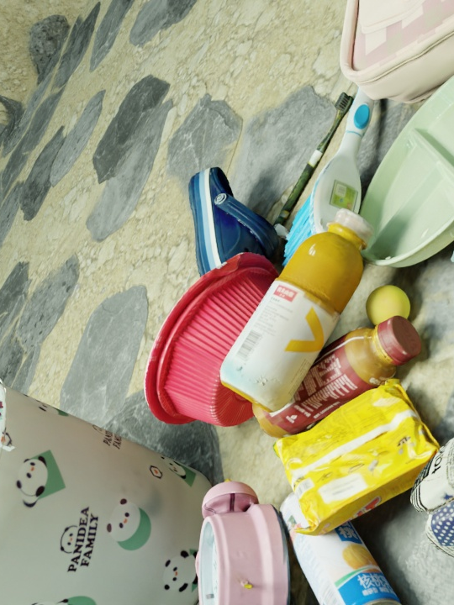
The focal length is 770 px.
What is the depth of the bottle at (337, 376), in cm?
70.2
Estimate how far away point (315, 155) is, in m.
0.928
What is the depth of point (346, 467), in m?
0.601
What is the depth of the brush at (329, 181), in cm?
83.3
